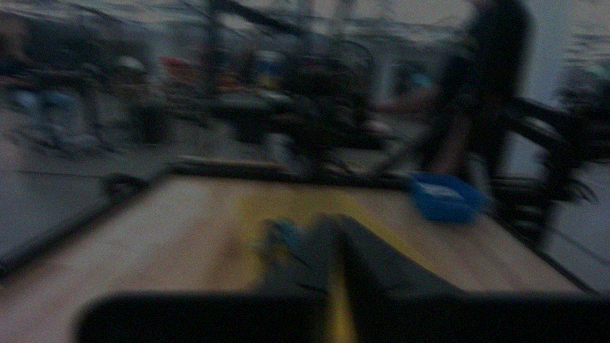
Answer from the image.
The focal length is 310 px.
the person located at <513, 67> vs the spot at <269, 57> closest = person located at <513, 67>
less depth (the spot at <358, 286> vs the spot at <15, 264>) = spot at <358, 286>
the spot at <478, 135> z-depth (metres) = 0.72
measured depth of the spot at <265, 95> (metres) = 1.33
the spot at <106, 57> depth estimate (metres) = 4.19
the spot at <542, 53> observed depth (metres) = 2.76
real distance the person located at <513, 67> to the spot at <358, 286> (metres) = 0.87
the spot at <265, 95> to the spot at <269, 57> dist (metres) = 0.28
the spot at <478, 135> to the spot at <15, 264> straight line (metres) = 0.85
